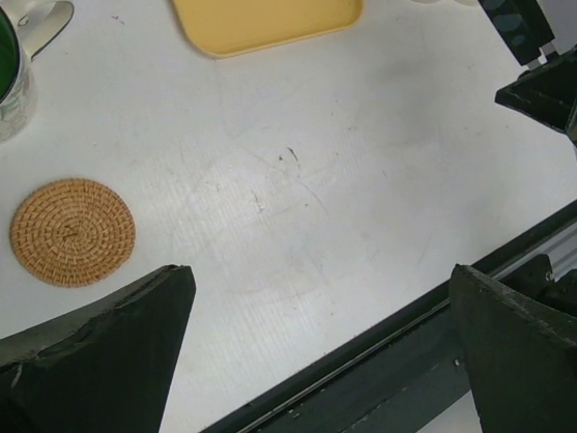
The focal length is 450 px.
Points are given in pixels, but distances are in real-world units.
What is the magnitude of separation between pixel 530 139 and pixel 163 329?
0.690 m

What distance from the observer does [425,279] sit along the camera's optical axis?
1.921ft

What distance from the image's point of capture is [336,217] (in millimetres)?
532

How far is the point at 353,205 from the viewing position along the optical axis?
1.776ft

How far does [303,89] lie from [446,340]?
384 mm

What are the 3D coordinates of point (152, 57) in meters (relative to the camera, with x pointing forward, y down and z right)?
(0.452, -0.156, -0.132)

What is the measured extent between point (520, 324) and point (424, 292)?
1.692 ft

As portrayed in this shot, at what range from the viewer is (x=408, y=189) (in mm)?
573

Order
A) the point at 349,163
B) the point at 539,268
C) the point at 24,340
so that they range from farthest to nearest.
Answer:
the point at 539,268 → the point at 349,163 → the point at 24,340

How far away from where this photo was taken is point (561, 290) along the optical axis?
547 millimetres

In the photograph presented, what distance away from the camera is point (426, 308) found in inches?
23.25

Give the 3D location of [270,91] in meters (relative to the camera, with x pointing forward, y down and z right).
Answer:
(0.500, -0.138, -0.018)

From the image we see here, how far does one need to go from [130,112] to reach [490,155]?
48.3cm

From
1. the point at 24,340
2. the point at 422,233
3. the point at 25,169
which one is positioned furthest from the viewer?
the point at 422,233

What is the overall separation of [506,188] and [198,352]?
48.6 centimetres

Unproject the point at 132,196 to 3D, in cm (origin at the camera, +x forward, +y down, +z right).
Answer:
(44.5, -1.9, -15.0)

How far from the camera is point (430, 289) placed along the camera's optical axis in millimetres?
589

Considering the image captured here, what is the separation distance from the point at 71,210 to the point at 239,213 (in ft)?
0.520

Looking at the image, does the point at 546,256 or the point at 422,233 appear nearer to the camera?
the point at 422,233

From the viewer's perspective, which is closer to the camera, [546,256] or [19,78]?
[19,78]

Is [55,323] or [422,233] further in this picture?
[422,233]

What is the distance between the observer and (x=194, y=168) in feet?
1.536

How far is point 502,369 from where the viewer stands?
10.1 cm
